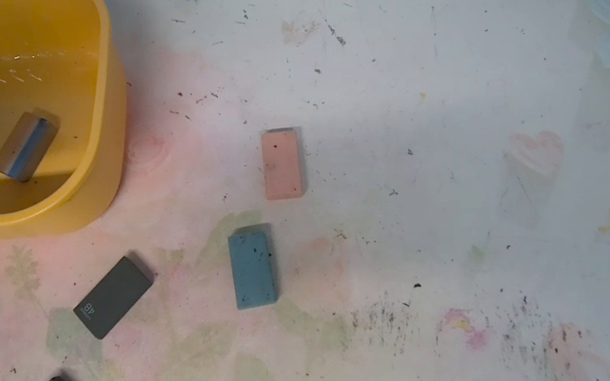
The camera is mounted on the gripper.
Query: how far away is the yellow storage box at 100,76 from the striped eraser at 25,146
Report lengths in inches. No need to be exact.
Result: 3 inches
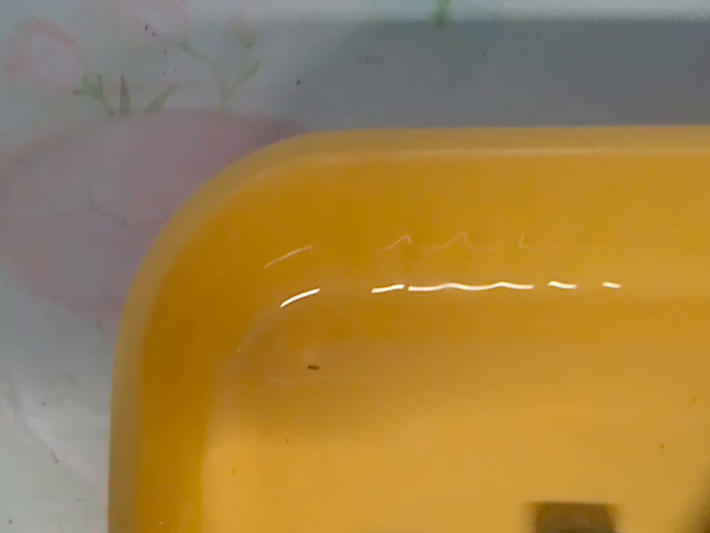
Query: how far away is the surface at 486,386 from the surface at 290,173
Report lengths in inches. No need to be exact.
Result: 3 inches
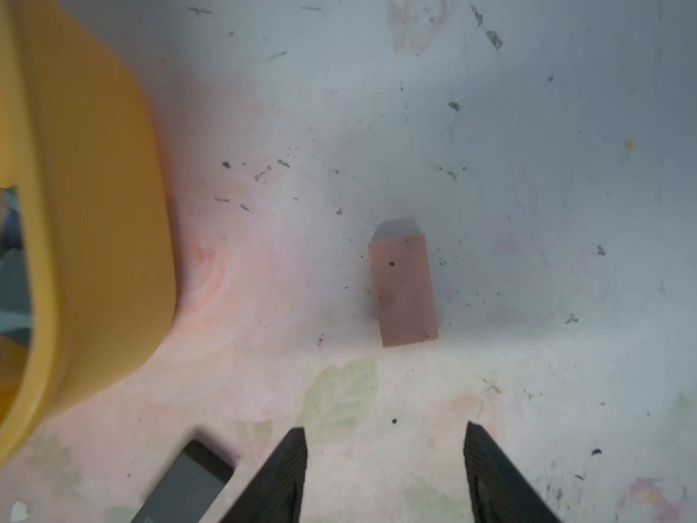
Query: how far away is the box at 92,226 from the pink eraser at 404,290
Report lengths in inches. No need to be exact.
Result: 4 inches
